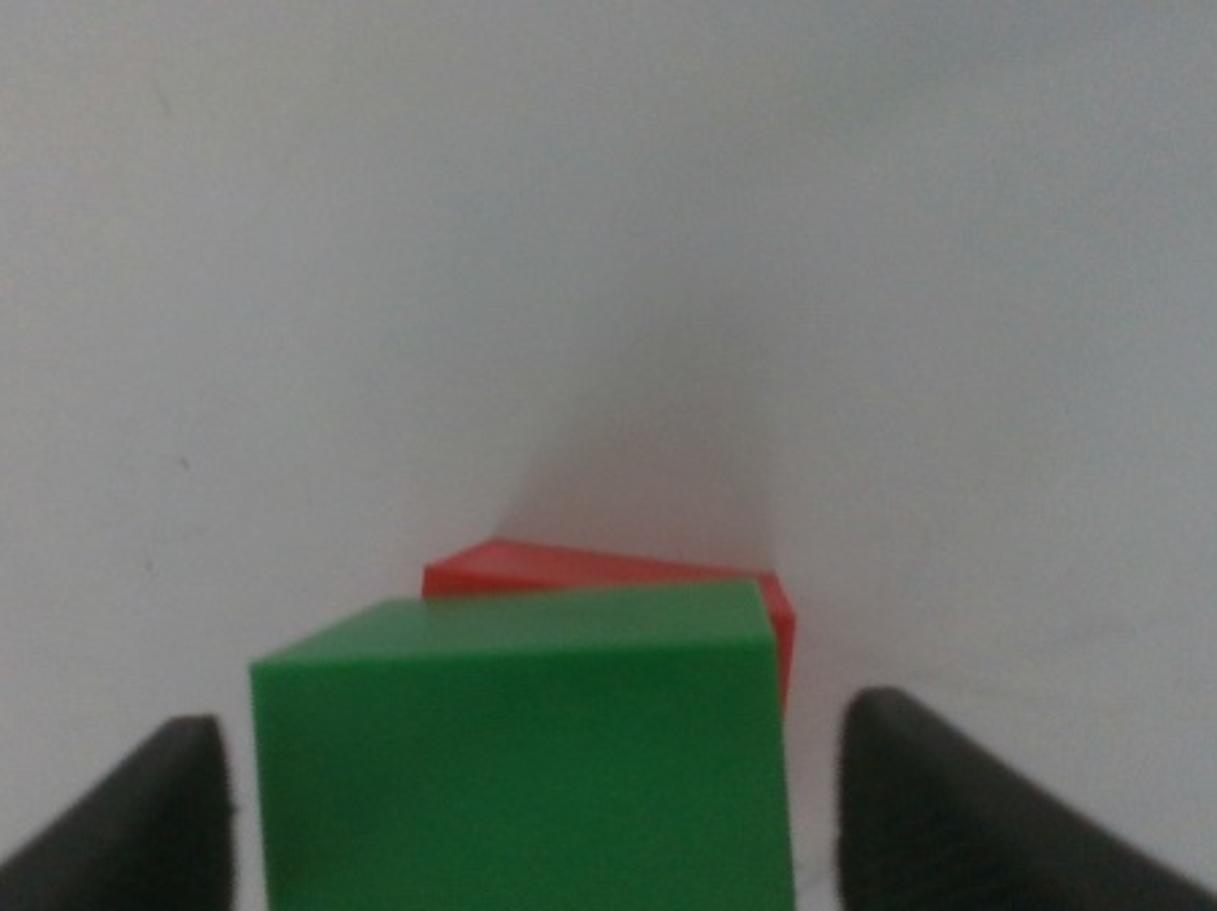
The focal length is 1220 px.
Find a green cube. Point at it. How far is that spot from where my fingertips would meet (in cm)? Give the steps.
Where the fingertips would meet: at (545, 806), depth: about 11.9 cm
Green cube: at (526, 793), depth: about 10.8 cm
Forward = object depth - fingertip depth = 10.8 - 11.9 = -1.1 cm
Right of the fingertips: about -0.2 cm
Down from the fingertips: about -0.4 cm
Straight-line distance = sqrt(forward^2 + right^2 + down^2) = sqrt((-1.1)^2 + (-0.2)^2 + (-0.4)^2) = 1.2 cm
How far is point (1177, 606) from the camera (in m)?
0.192
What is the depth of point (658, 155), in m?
0.203
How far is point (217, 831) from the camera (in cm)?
11.4
